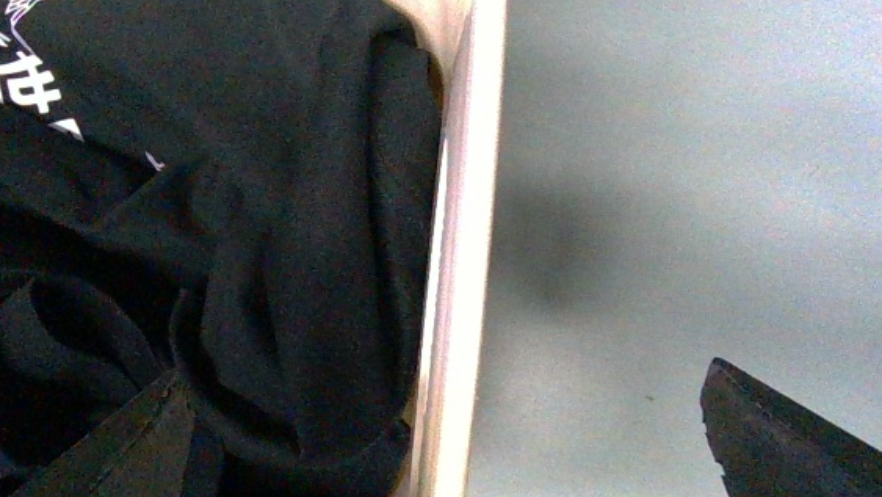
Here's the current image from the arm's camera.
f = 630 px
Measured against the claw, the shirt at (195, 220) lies left.
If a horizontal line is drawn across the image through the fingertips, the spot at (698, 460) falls below it.
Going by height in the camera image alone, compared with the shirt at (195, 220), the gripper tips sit lower.
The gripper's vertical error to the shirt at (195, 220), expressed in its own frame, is 0.05 m down.
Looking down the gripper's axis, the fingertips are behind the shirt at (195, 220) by 0.14 m.
